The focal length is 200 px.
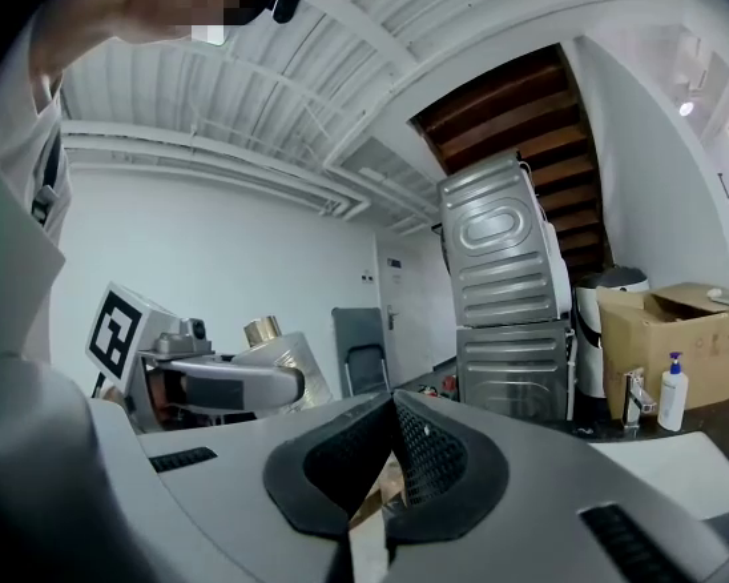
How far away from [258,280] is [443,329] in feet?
9.88

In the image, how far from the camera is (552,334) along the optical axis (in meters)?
0.58

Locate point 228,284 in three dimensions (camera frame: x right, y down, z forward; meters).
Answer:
(-1.125, -0.061, 1.521)

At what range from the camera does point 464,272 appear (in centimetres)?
88.9

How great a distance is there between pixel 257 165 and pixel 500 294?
6.638 ft

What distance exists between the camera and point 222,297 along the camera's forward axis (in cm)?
147.6

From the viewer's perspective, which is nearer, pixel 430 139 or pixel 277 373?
pixel 277 373

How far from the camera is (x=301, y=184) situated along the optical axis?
1769mm

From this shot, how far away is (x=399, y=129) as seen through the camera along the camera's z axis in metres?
1.27

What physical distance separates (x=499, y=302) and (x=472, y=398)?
0.48 m

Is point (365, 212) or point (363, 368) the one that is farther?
point (365, 212)

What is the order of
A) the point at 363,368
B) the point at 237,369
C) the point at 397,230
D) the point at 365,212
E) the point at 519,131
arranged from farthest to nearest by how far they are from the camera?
1. the point at 397,230
2. the point at 365,212
3. the point at 363,368
4. the point at 519,131
5. the point at 237,369

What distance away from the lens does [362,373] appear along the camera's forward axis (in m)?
1.96

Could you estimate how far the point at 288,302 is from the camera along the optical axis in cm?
181.5

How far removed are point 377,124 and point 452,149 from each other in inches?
25.46

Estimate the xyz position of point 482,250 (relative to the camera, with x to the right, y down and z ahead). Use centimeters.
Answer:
(54.2, -19.2, 82.5)

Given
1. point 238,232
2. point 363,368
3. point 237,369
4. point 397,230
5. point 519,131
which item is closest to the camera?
point 237,369

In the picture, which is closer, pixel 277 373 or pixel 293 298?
pixel 277 373

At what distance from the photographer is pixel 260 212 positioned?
1.78 meters

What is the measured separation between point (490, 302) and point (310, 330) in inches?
62.29

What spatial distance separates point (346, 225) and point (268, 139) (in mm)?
1272

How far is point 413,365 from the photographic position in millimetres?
2743

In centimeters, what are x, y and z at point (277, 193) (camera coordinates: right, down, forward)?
(-86.6, -94.7, 180.7)
